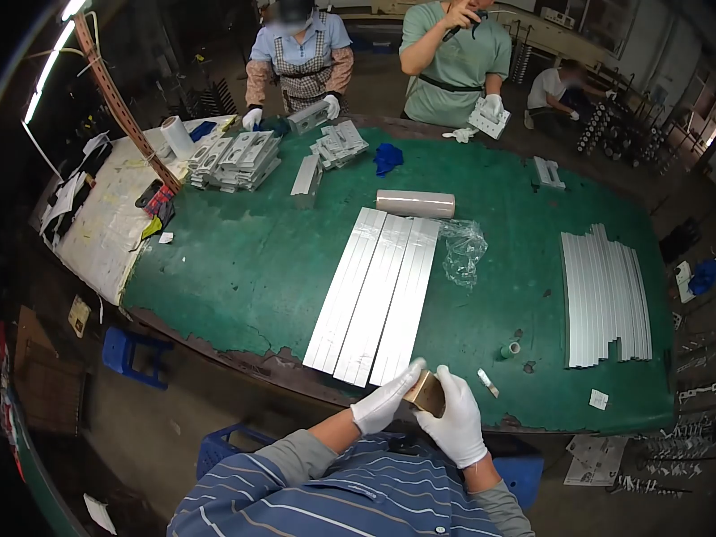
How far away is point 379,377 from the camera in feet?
1.979

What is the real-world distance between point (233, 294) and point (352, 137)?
677mm

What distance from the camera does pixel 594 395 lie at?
531 mm

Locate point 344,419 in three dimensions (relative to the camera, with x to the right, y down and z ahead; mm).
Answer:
(-26, 227, 371)

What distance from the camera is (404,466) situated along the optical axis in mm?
325

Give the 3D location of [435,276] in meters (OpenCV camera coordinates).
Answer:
(0.226, 0.024, 0.777)

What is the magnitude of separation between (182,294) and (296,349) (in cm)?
44.6

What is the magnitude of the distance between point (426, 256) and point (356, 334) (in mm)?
287

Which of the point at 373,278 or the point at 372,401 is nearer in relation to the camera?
the point at 372,401

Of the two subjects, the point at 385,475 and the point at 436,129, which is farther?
the point at 436,129

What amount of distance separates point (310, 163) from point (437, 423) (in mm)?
856

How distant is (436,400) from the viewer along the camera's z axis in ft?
1.273

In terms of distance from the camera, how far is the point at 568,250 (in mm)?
738

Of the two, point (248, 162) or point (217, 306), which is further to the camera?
point (248, 162)

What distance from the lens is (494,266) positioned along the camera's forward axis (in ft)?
2.530

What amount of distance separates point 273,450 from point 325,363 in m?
0.303

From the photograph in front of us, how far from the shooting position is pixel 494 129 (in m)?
0.830

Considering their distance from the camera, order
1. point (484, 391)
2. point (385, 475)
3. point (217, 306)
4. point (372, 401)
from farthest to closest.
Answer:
point (217, 306)
point (484, 391)
point (372, 401)
point (385, 475)

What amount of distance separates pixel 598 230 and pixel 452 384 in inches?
36.09

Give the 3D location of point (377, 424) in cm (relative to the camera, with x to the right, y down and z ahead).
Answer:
(2.6, 24.6, 38.2)

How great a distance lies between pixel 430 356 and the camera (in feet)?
2.263

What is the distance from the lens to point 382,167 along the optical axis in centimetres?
95.9

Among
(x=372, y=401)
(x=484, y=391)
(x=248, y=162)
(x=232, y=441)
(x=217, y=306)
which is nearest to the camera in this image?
(x=372, y=401)
